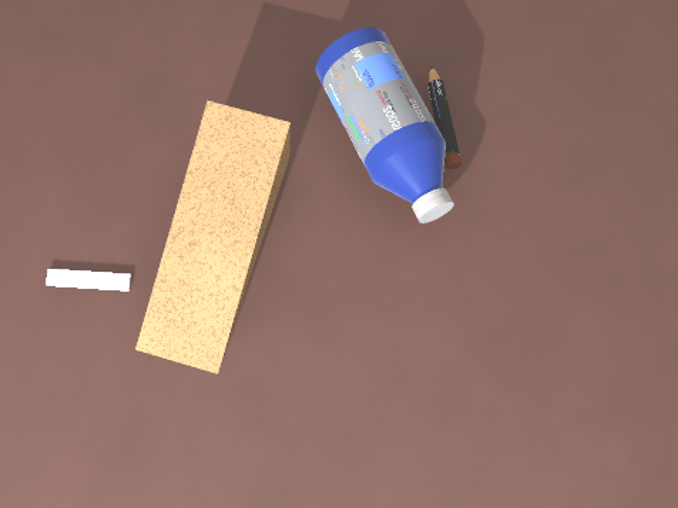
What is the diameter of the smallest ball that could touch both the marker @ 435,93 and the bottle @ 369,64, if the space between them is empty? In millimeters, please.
11mm.
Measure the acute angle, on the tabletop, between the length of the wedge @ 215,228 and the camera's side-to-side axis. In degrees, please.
75 deg.
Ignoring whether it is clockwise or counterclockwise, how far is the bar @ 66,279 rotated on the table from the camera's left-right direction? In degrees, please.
3 deg.
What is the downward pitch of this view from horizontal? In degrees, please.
68 deg.
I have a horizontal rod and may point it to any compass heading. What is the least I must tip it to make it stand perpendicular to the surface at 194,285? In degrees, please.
73 deg.
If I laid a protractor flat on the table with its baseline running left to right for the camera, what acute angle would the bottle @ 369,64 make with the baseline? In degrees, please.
65 deg.
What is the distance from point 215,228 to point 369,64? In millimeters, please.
178mm.
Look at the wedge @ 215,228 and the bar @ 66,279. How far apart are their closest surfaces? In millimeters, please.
21mm.
